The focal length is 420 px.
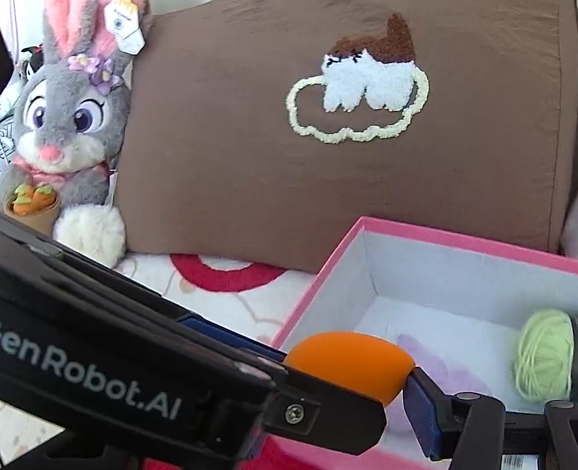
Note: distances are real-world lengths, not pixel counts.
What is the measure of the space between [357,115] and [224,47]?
0.22 metres

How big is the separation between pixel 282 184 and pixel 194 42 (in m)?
0.25

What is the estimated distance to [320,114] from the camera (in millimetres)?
400

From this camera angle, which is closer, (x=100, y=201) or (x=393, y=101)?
(x=393, y=101)

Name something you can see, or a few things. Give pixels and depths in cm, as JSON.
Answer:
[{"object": "brown pillow", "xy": [355, 115], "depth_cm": 37.5}, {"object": "grey rabbit plush", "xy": [69, 126], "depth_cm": 55.3}, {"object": "orange sponge", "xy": [352, 361], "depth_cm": 13.0}]

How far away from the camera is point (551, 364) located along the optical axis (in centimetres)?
27.3

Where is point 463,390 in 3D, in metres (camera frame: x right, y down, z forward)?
(0.155, 0.137, 0.341)

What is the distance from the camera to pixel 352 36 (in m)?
0.37

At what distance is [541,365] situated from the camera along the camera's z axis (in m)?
0.28

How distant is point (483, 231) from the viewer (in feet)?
1.14

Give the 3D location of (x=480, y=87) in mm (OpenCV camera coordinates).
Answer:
(148, -122, 302)

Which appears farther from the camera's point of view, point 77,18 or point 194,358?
point 77,18

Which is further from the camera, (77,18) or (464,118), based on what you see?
(77,18)

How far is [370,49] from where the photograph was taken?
354 millimetres

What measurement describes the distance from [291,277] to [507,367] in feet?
0.88

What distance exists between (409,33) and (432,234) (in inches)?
7.03

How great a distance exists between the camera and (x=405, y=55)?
331mm

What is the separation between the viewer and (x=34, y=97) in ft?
1.78
